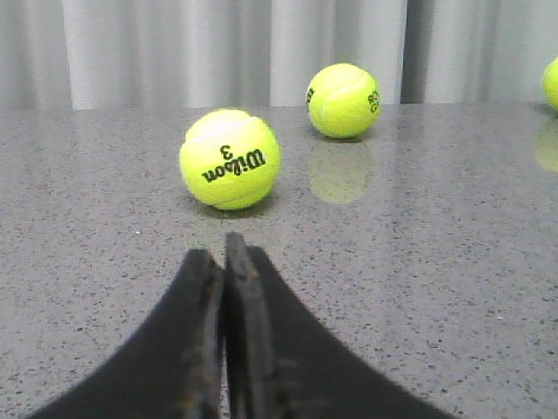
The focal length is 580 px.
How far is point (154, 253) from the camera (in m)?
0.335
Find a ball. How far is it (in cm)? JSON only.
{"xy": [229, 159], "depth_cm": 35.8}
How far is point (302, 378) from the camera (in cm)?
6.8
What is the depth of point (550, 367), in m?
0.241
